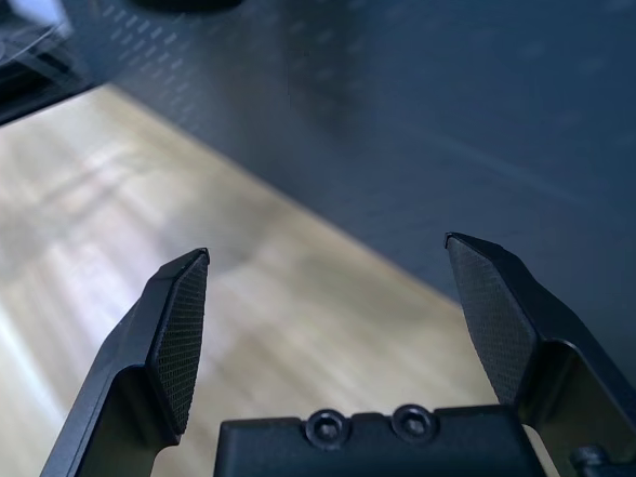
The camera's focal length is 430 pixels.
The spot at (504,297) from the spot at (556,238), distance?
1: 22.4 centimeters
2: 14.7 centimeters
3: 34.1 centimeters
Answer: 2: 14.7 centimeters
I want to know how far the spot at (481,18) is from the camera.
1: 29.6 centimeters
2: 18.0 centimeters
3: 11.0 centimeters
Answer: 2: 18.0 centimeters
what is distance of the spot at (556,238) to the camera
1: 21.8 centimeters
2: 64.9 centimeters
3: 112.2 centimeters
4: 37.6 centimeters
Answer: 1: 21.8 centimeters
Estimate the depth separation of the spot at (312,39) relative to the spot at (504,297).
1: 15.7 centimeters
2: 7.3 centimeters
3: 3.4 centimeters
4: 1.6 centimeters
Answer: 1: 15.7 centimeters
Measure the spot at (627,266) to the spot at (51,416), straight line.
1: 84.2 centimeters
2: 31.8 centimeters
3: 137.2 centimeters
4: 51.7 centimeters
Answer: 2: 31.8 centimeters
